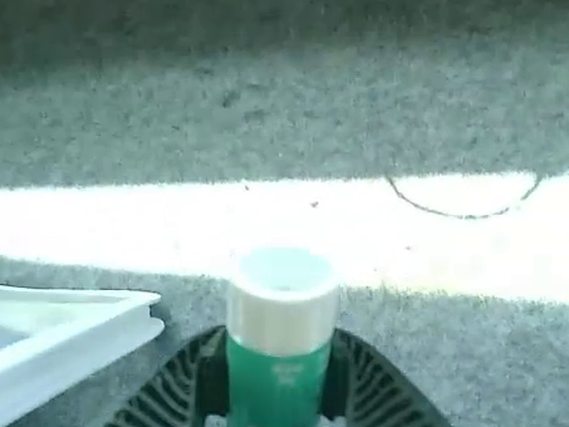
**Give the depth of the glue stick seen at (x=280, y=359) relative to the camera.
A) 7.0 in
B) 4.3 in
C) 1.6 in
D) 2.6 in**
B

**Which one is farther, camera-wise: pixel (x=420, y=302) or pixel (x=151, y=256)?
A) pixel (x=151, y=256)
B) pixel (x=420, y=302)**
A

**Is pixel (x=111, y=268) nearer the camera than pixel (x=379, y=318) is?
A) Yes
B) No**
B

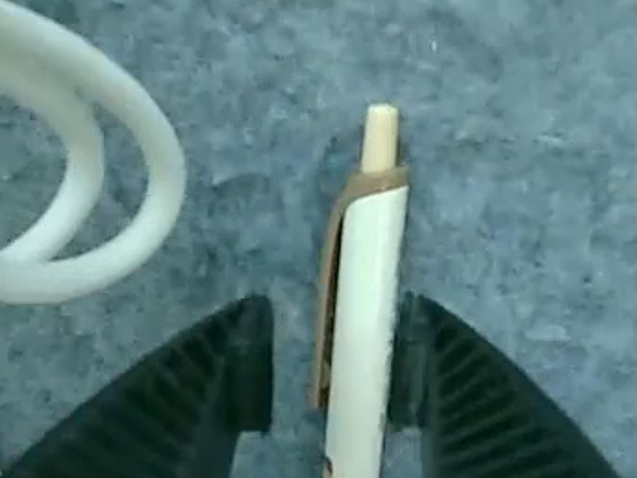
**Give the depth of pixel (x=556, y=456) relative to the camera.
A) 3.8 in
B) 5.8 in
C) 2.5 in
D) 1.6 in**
A

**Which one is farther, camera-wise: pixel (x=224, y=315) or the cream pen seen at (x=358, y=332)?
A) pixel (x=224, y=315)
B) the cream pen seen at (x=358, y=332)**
B

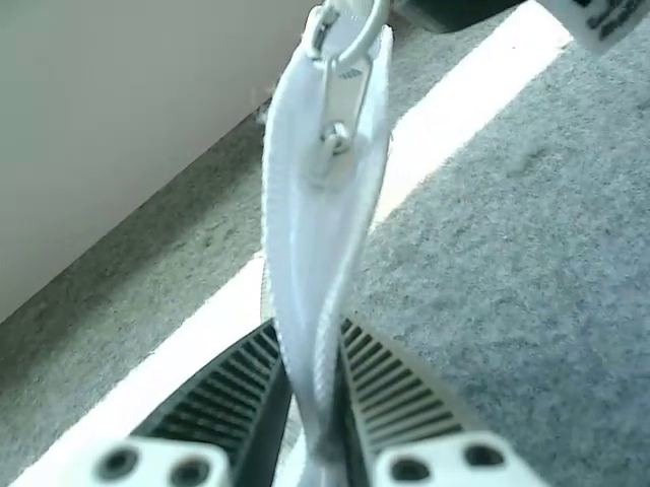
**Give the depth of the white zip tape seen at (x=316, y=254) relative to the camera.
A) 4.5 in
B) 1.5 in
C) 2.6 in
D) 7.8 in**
A

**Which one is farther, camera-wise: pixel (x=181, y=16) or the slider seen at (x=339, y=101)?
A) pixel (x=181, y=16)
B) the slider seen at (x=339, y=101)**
A

